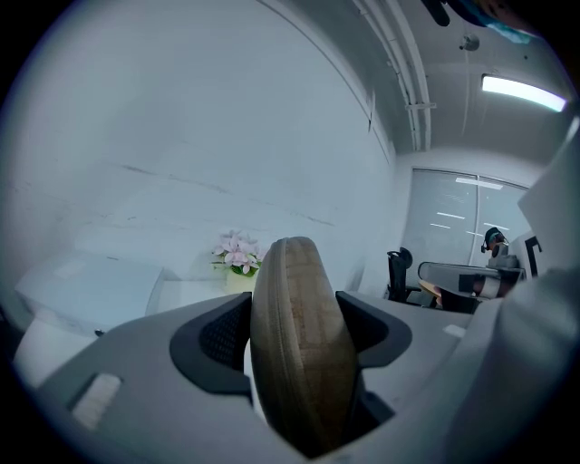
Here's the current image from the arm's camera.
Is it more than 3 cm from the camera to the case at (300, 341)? yep
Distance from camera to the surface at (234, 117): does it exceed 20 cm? yep
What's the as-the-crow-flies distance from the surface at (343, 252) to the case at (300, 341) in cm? approx. 104 cm
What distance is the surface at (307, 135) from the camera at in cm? approx. 56 cm
